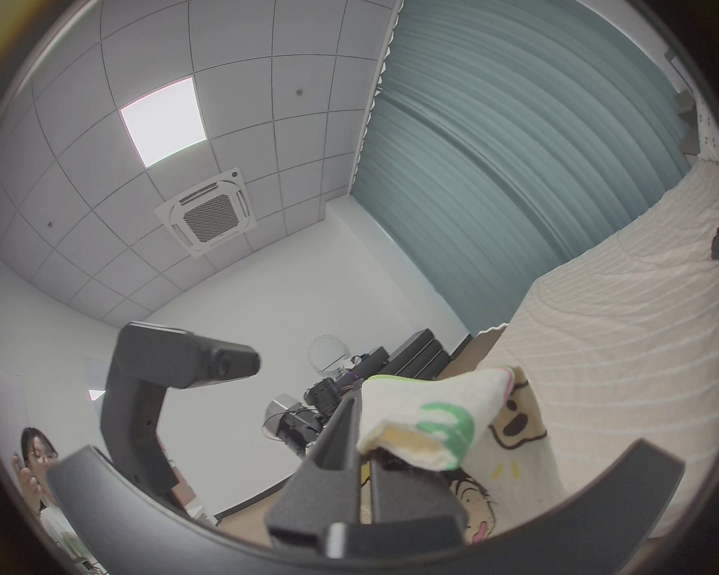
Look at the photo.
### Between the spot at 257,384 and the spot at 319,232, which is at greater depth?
The spot at 319,232 is further.

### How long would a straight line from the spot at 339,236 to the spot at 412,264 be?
That's roughly 127 centimeters.

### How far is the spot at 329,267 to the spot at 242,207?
Approximately 146 centimeters.

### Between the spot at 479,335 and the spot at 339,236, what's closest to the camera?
The spot at 479,335 is closest.

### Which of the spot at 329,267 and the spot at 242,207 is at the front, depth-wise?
Going with the spot at 242,207.

